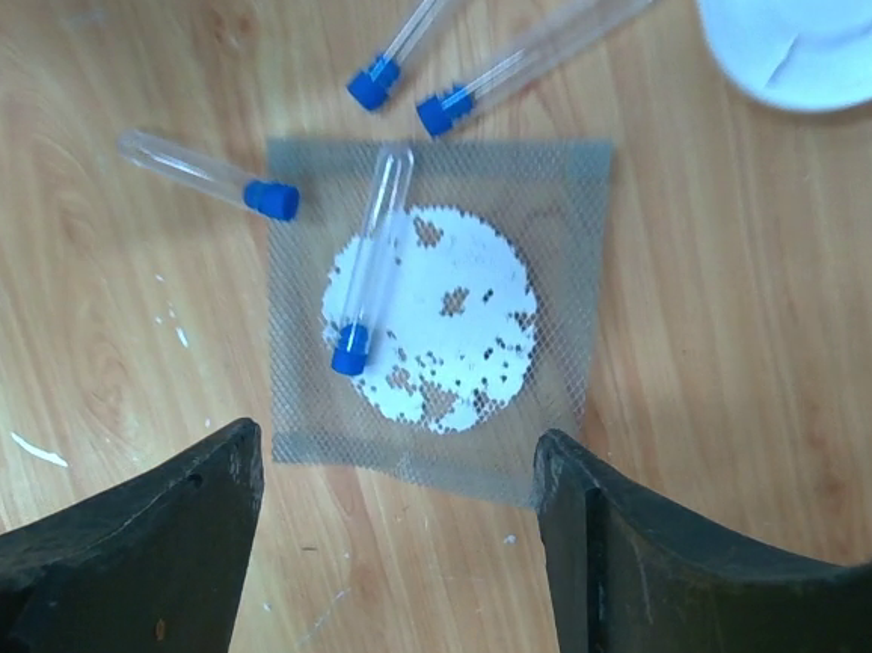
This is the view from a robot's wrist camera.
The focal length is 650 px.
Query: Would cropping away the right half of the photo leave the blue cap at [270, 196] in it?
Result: yes
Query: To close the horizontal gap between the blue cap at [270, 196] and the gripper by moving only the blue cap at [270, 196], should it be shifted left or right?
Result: right
